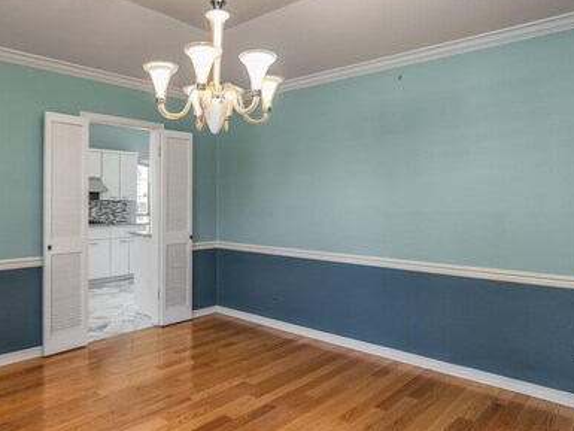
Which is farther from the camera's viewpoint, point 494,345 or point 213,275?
point 213,275

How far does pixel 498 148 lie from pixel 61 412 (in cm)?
364

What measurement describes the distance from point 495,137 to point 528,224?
2.22ft

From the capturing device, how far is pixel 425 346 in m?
3.91

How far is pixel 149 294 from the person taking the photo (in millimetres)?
4785

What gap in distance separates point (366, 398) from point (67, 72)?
367cm

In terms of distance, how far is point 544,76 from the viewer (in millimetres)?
3414

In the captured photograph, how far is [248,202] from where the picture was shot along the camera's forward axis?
5015mm

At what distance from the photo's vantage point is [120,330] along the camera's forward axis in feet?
14.5

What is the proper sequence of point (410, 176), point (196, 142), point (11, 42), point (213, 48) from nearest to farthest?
point (213, 48), point (11, 42), point (410, 176), point (196, 142)

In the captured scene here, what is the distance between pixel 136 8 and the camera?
111 inches

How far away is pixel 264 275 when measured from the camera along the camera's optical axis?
490cm

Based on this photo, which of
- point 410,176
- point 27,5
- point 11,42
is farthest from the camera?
point 410,176

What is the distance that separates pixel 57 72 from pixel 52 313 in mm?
2178

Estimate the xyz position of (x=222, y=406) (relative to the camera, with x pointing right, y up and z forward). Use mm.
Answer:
(-447, -1285, 2937)

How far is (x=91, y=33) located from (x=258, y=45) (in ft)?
4.34

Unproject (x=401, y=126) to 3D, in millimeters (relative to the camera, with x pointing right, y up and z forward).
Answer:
(963, 784, 4000)

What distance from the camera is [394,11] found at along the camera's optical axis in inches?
121

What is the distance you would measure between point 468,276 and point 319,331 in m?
1.50

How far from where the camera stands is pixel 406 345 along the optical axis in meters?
4.01

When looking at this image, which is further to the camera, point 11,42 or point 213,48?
point 11,42

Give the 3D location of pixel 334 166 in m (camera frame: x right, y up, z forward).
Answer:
(0.43, 0.48, 4.38)

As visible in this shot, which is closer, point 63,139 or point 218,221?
point 63,139
